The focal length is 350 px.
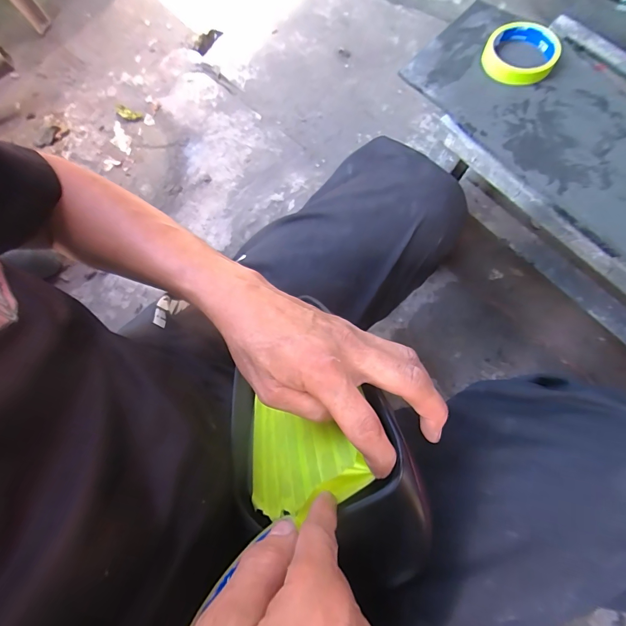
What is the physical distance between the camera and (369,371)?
221 mm

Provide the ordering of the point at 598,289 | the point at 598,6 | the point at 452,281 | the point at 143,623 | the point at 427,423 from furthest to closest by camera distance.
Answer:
the point at 598,6 → the point at 452,281 → the point at 598,289 → the point at 427,423 → the point at 143,623

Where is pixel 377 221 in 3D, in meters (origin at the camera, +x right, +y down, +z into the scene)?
(0.065, -0.092, 0.348)

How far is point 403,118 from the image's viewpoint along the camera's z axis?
828 mm

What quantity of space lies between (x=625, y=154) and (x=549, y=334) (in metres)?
0.38

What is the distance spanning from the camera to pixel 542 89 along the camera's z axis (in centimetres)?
44.9

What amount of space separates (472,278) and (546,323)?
0.17 metres

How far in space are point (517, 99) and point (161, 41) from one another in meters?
1.08

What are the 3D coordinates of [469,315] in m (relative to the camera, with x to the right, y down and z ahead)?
(0.326, 0.005, 0.718)

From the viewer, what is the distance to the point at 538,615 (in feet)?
0.87

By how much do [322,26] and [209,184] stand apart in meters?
0.53

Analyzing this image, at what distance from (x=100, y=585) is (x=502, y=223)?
733 mm

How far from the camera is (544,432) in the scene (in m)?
0.28

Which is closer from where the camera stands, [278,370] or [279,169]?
[278,370]

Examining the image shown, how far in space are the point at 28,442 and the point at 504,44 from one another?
65.4 cm

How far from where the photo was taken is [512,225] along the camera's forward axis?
25.70 inches

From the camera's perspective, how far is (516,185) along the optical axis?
424 millimetres

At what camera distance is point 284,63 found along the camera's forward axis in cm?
92.6

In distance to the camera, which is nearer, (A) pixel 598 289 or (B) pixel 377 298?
(B) pixel 377 298

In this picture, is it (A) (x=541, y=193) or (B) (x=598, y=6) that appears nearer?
(A) (x=541, y=193)

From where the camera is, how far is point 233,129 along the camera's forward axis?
88.8 centimetres

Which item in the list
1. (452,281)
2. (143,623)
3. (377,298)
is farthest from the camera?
(452,281)

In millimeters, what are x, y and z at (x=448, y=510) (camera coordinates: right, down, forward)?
(109, 158, 278)
